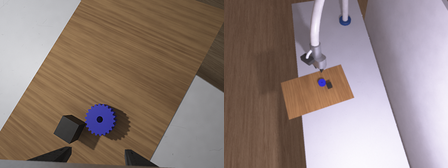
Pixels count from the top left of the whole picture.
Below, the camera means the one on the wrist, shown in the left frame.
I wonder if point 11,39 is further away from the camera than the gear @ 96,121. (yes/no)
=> Yes
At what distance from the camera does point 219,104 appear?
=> 20.9 cm
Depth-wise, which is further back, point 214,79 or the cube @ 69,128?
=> Point 214,79
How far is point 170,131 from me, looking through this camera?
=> 21.4 cm
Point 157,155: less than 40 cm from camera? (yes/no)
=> Yes
